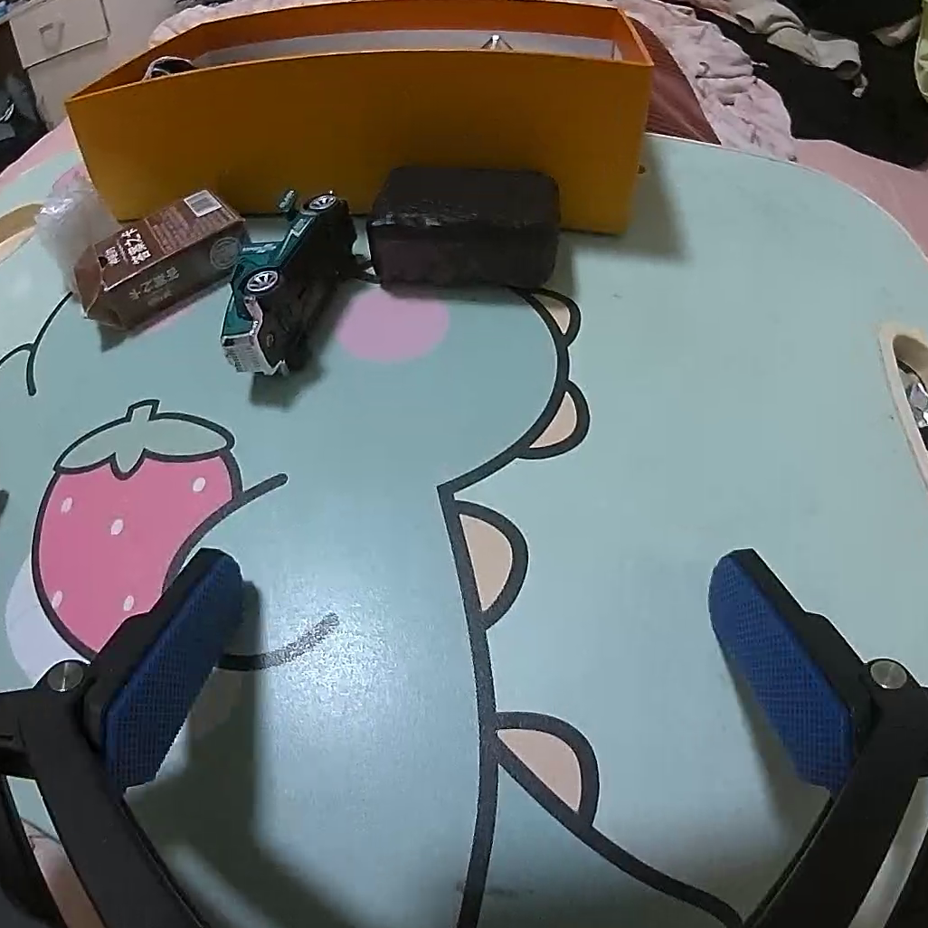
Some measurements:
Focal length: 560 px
**Question:** If I'm facing the camera, should I look to my right or left of the teal toy car to find the black pouch?
**Answer:** Left

**Question:** Would a coin placed midway between the teal toy car and the black pouch be on the left of the black pouch in the photo?
**Answer:** Yes

**Question:** Suppose the photo fades out column by column, beginning on the right. Is the brown drink carton at x=161, y=262 gone before the middle of the picture?
**Answer:** No

**Question:** After a pan to centre the brown drink carton at x=161, y=262 that stops halfway, on which side of centre does the brown drink carton at x=161, y=262 remain, right or left?
**Answer:** Left

